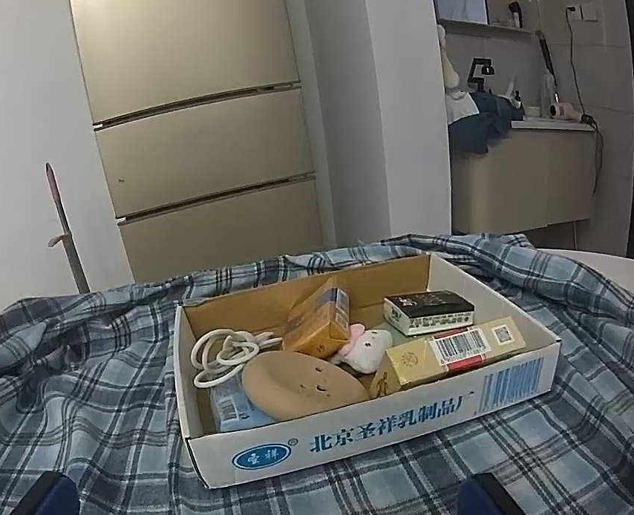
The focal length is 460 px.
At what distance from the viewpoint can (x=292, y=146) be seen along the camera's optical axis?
1159mm

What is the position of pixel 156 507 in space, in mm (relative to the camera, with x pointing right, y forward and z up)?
(-89, 214, -137)

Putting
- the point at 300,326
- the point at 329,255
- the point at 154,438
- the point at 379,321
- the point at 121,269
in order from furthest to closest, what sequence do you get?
the point at 121,269 → the point at 329,255 → the point at 379,321 → the point at 300,326 → the point at 154,438

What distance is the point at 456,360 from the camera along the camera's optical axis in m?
0.240

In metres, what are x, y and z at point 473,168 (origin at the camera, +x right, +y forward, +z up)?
(0.526, 1.463, 0.315)

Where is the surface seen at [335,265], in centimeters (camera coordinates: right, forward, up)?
(1.9, 46.7, -0.8)

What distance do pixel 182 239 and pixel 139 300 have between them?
2.380 ft

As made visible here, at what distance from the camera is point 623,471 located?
7.83 inches

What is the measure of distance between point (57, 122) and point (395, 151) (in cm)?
111.9

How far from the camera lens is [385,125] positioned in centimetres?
131.9

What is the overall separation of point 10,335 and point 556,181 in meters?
1.772

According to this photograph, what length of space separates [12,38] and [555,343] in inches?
67.85

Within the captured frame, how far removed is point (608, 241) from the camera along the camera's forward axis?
1.835m

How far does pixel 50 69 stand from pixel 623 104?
2229mm

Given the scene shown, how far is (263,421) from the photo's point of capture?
0.794 ft

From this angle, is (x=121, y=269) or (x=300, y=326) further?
(x=121, y=269)

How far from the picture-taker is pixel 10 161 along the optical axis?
4.317 feet

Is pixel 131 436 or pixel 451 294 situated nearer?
pixel 131 436

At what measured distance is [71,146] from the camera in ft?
4.565

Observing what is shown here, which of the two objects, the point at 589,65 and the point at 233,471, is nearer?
the point at 233,471

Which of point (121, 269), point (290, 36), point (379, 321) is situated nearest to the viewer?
point (379, 321)

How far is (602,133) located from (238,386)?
2107mm

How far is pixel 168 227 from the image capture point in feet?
3.621
